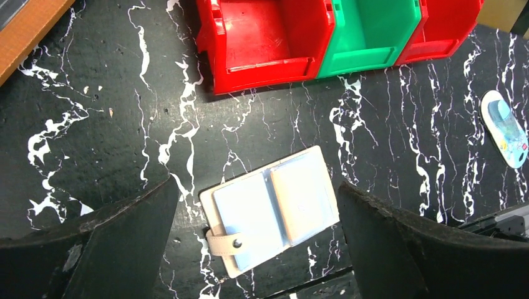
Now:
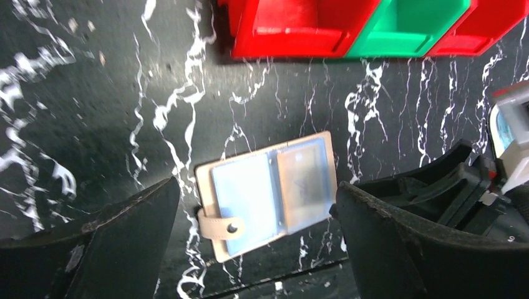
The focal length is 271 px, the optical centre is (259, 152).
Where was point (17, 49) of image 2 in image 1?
[46, 116]
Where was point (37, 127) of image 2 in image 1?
[64, 175]
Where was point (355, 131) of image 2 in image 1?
[344, 141]
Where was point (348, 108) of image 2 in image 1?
[333, 122]
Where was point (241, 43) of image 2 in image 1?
[219, 82]
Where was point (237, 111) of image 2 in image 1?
[230, 139]
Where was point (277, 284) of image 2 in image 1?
[291, 295]
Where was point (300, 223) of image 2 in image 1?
[304, 234]
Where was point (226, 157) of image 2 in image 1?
[226, 180]
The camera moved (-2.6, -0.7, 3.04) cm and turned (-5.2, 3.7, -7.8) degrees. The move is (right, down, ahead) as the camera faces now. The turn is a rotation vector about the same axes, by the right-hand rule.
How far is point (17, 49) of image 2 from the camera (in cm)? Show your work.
Match in image 1: (46, 116)
Lens distortion: small
Without the rotation = (46, 116) rotated by (5.2, -3.7, 7.8) degrees = (20, 56)
Parallax in y = 56 − 49 = 7 px, too small to triangulate
Depth by eye ≈ 19.0 cm
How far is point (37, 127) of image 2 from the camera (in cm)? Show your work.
Match in image 1: (64, 175)
Lens distortion: small
Without the rotation = (64, 175) rotated by (5.2, -3.7, 7.8) degrees = (36, 122)
Parallax in y = 122 − 127 = -5 px, too small to triangulate
Depth by eye ≈ 20.1 cm
